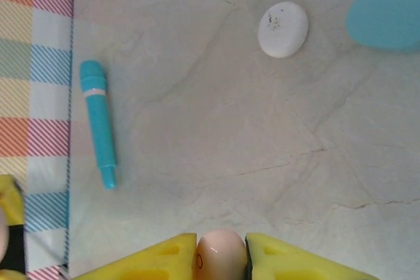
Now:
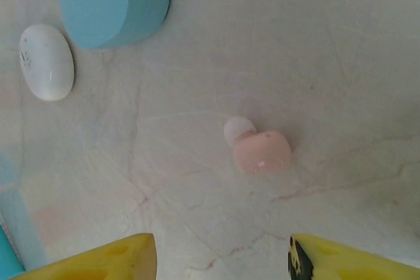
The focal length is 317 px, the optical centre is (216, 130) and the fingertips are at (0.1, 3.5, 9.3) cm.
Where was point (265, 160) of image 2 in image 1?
out of view
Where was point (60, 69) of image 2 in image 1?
[298, 40]
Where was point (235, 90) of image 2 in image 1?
out of view
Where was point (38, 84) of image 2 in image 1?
[275, 43]
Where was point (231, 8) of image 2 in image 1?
out of view
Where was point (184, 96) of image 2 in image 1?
[408, 98]
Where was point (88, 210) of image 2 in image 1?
[244, 140]
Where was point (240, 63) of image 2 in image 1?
out of view
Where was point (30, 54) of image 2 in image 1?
[282, 21]
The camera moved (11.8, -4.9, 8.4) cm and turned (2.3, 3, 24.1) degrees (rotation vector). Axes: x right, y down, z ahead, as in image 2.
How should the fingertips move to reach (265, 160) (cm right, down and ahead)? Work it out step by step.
Match in image 1: out of view, so can't triangulate
Estimated depth ≈ 10.9 cm
Right of the camera = (x − centre x) × depth / focal length = (265 − 216) × 10.9 / 317 = 1.7 cm
Down from the camera = (y − centre y) × depth / focal length = (160 − 130) × 10.9 / 317 = 1.0 cm
From the fingertips = (right, down, depth) − fingertips = (1.7, 1.0, 10.9) − (0.1, 3.5, 9.3) = (1.6, -2.5, 1.6) cm
Between the fingers? no
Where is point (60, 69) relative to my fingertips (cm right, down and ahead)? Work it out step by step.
Match in image 1: (298, 40)
Lens distortion: small
Corrected for the turn = (298, 40) rotated by (-2.3, -3, -24.1) degrees = (240, 32)
Disparity in x = 240 − 60 = 180 px
Pixels from centre = 240 − 216 = 24 px
Depth = (focal length × move right − pixels from centre × move ahead) / disparity = (317 × 11.8 − 24 × 8.4) / 180 = (3740.6 − 201.6) / 180 = 3539 / 180 = 19.7 cm
Right of the camera = (x − centre x) × depth / focal length = (60 − 216) × 19.7 / 317 = -9.7 cm
Down from the camera = (y − centre y) × depth / focal length = (69 − 130) × 19.7 / 317 = -3.8 cm
From the fingertips = (right, down, depth) − fingertips = (-9.7, -3.8, 19.7) − (0.1, 3.5, 9.3) = (-9.8, -7.3, 10.4) cm
Between the fingers? no
